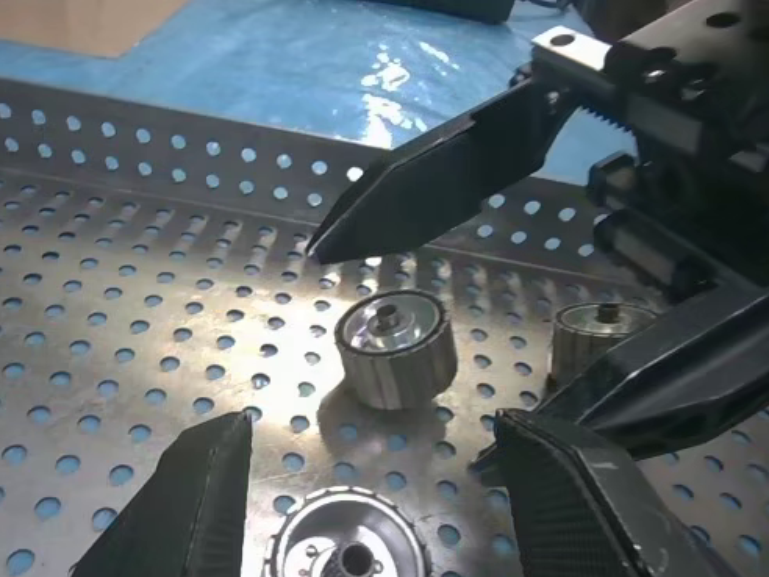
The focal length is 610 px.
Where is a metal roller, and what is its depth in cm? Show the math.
Location: (394, 340)
Opposite edges: (343, 364), (452, 337)
Span in the image = sqrt((452 - 343)^2 + (364 - 337)^2) = 112 px
Physical span ≈ 3.3 cm
Distance = focal length * physical span / span in the image = 610 * 3.3 / 112 = 18.0 cm
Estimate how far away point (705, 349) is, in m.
0.104
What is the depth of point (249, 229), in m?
0.257
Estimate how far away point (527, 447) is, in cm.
9.6
